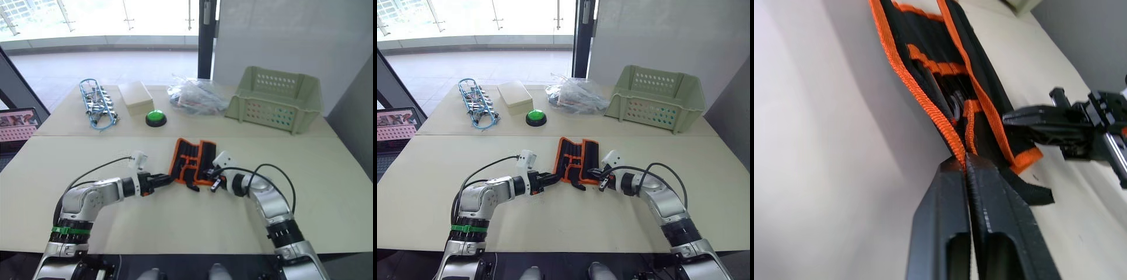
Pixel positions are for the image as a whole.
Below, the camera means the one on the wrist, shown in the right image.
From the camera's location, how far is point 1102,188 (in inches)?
10.99

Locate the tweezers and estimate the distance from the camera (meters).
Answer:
[957, 111], 0.158 meters

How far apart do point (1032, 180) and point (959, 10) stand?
0.167 metres

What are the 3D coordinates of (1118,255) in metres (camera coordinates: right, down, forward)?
(0.173, 0.112, 0.219)

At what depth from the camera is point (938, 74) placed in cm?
16.8

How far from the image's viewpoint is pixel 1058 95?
226 millimetres

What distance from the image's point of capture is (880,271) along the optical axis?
3.53 inches

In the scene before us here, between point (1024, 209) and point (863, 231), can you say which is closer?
point (1024, 209)

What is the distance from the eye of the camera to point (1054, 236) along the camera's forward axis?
0.170 m

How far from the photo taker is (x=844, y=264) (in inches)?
3.36

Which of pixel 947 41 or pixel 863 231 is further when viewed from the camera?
pixel 947 41

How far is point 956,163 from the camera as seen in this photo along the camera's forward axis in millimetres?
90

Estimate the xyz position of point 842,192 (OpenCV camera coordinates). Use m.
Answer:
(-0.043, 0.023, 0.100)

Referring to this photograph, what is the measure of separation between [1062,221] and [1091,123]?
8.4cm

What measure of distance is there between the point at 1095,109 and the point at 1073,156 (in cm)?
4.7

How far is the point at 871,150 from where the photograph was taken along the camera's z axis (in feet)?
0.383

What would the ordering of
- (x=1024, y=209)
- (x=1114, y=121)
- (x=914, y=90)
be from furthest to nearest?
1. (x=1114, y=121)
2. (x=914, y=90)
3. (x=1024, y=209)

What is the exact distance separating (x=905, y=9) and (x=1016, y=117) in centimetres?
12.7
